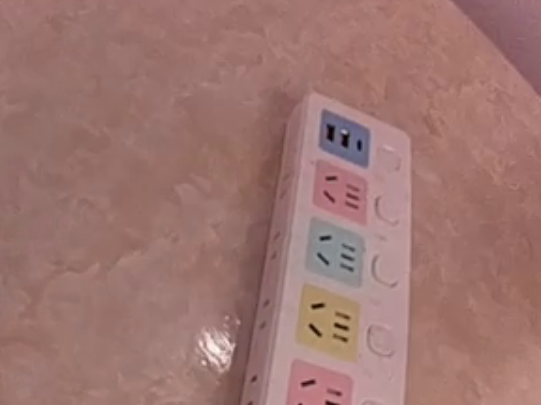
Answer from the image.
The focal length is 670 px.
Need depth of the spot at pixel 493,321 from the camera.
41.8 cm
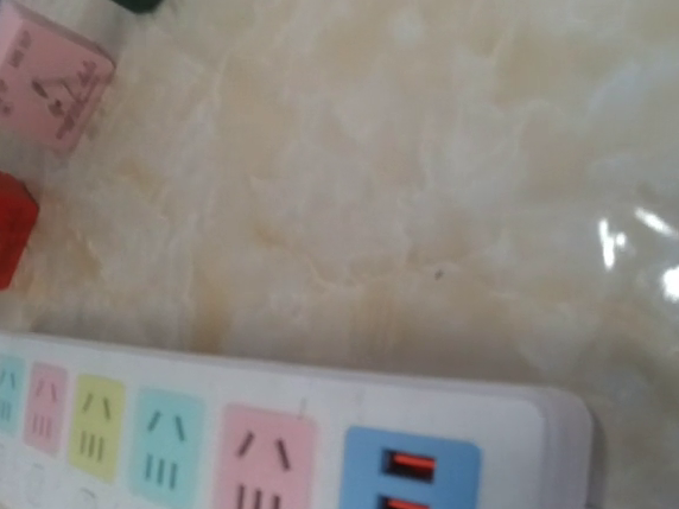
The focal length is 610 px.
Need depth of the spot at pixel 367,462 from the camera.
12.8 cm
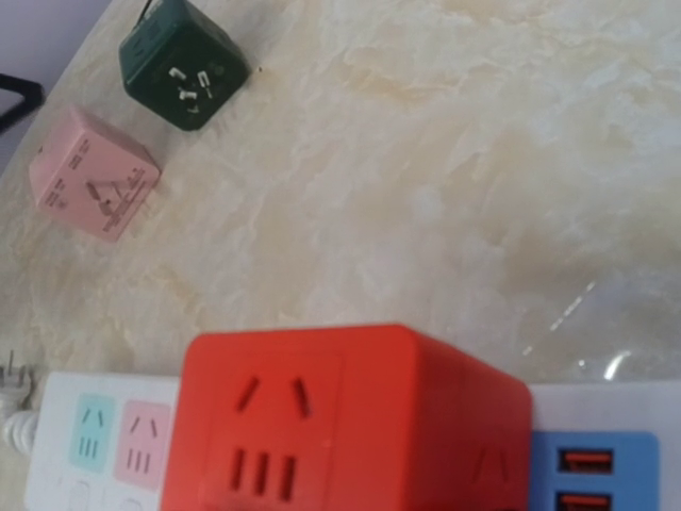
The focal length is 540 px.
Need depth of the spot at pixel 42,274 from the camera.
40.4 cm
